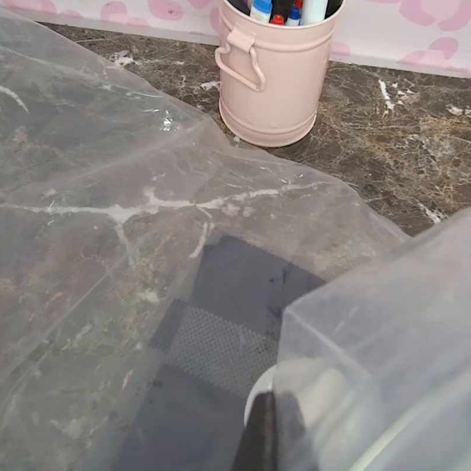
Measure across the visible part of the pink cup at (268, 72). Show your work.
Real size ≈ 8.0 cm
Edge pixels: (220, 68), (323, 77)
Size in pixels = √((323 − 220)² + (77 − 68)²) = 103 px
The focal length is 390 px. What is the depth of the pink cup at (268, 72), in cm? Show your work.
Depth = focal length × real size / size in pixels = 390 × 8.0 / 103 = 30.3 cm
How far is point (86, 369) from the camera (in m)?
0.24
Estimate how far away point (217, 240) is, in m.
0.30
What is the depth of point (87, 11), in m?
0.43
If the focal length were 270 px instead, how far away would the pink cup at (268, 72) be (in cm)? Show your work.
Depth = focal length × real size / size in pixels = 270 × 8.0 / 103 = 21.0 cm
